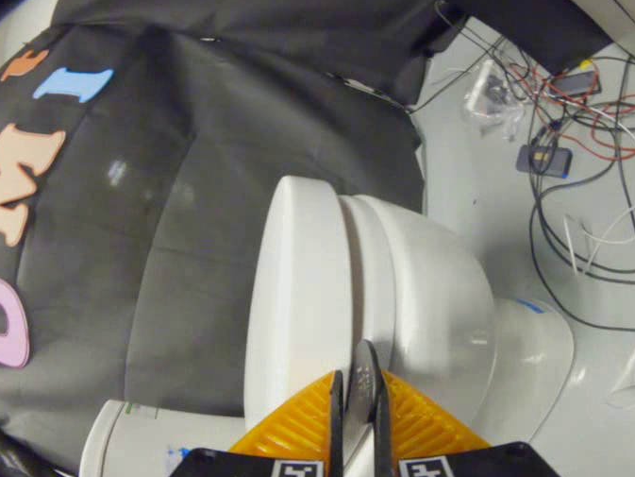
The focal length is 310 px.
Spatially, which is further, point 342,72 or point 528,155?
point 342,72

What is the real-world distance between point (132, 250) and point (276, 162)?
454 millimetres

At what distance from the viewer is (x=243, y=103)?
80.8 centimetres

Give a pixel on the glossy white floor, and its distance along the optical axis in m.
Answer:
(596, 378), 0.209 m

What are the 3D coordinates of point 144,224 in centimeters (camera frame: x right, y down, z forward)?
(-41.9, -4.5, 66.5)

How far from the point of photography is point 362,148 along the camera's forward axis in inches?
33.04

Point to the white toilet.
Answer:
[436,302]

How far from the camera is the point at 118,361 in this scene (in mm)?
558

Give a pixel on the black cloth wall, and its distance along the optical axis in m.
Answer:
(275,94), 0.795 m

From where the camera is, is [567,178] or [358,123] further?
[358,123]

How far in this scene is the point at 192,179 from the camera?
2.401ft

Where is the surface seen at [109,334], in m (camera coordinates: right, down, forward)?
(-0.495, 0.240, 0.568)

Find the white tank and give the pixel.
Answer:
[153,463]

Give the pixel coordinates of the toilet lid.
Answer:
(299, 283)

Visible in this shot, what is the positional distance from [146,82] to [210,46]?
0.794 ft

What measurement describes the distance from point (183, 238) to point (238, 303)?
0.221 metres

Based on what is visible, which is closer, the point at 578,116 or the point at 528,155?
the point at 578,116

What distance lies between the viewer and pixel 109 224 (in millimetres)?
626

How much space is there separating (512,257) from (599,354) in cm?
23.6

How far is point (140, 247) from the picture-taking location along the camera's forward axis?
2.130 feet

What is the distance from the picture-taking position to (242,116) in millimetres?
806

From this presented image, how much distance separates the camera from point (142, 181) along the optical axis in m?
0.680
